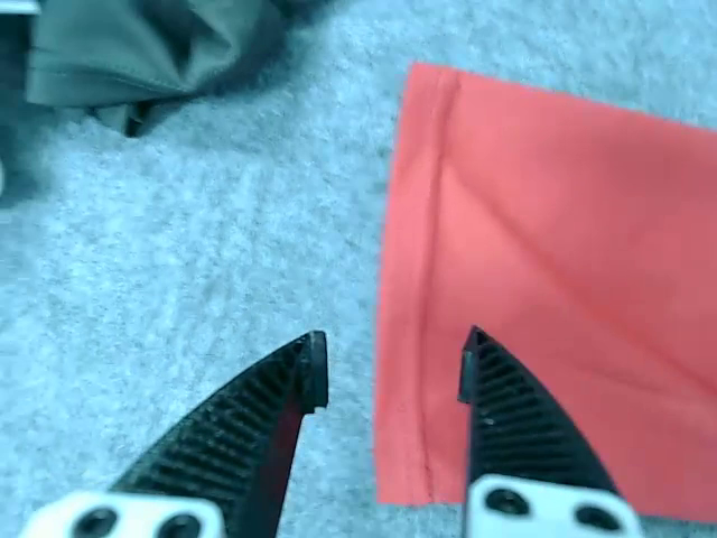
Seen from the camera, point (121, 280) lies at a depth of 19.4 centimetres.
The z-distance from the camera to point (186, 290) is 19.4 centimetres.
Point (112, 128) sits 19.6 centimetres from the camera.
